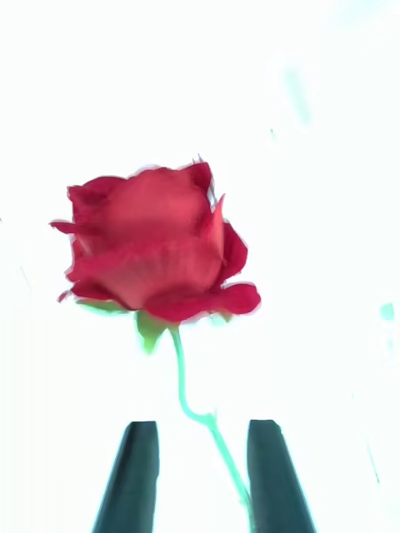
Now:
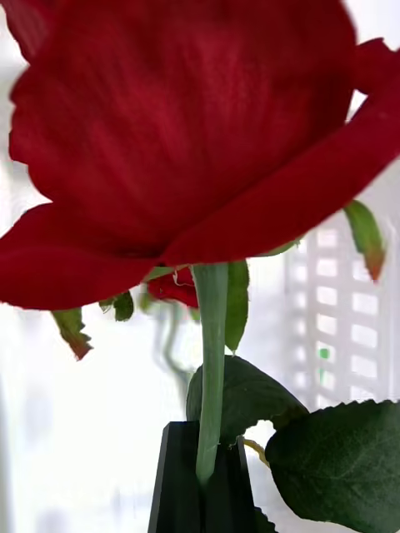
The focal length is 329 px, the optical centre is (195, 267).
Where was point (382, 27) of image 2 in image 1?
out of view
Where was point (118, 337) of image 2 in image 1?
[101, 377]
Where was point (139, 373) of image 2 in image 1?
[145, 413]
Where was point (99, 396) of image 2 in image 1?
[103, 456]
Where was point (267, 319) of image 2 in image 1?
[299, 290]
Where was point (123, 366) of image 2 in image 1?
[121, 411]
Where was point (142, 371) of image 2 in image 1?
[147, 409]
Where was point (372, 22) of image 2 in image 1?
out of view
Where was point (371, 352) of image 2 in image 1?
out of view
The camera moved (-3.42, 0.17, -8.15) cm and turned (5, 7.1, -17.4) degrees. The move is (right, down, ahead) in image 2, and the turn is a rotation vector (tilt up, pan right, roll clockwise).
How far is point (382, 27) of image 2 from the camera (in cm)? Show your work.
In image 1: out of view, so can't triangulate
Depth by eye: about 31.4 cm
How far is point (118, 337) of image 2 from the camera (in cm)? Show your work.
In image 1: (101, 377)
Lens distortion: small
With the camera's turn undone = (101, 377) rotated by (-5, -7.1, 17.4) degrees = (16, 373)
Shift in x = 16 - 118 = -102 px
Pixels from centre = 16 - 195 = -179 px
Depth = (focal length * move right - pixels from centre * move ahead) / shift = (329 * (-3.42) - (-179) * (-8.15)) / (-102) = (-1125.18 - 1458.85) / (-102) = -2584.03 / (-102) = 25.3 cm
